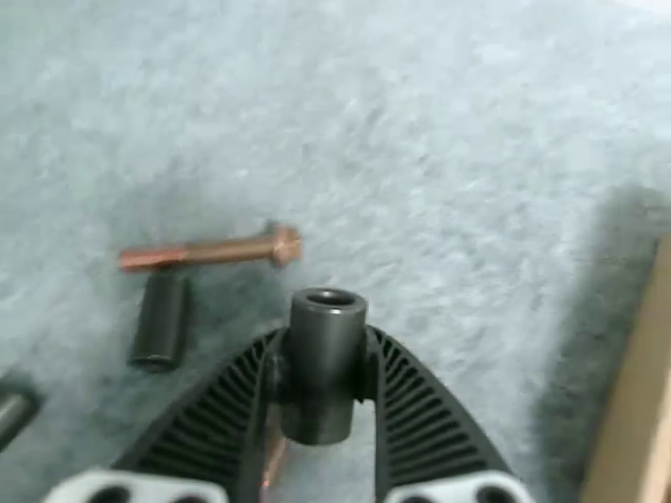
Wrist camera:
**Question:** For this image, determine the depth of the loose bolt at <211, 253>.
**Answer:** roughly 194 millimetres

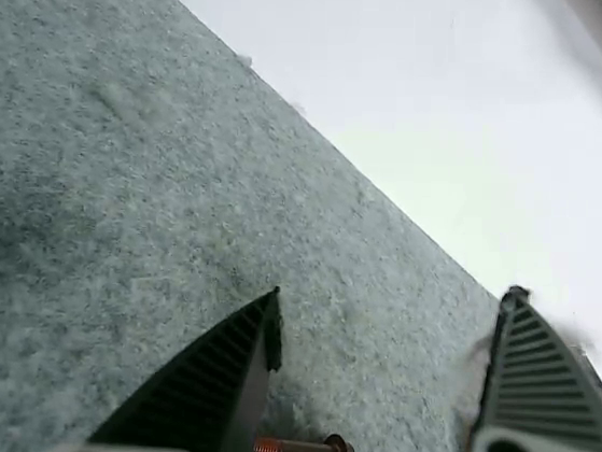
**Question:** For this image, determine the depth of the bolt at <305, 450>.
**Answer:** roughly 231 millimetres

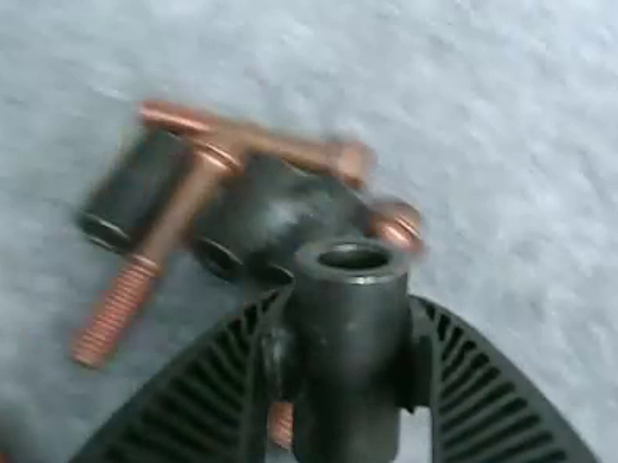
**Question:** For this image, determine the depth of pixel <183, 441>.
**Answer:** roughly 93 millimetres

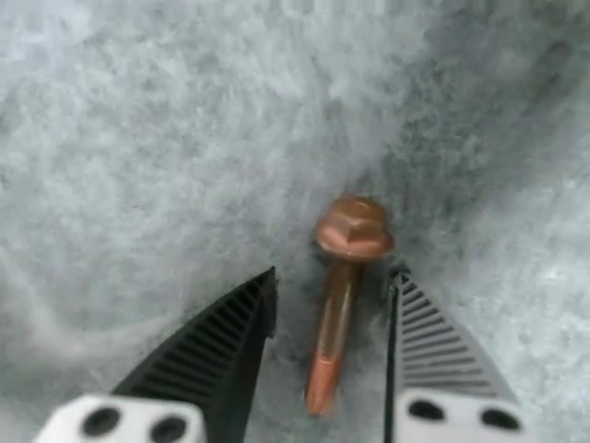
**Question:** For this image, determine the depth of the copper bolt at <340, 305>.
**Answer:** roughly 121 millimetres

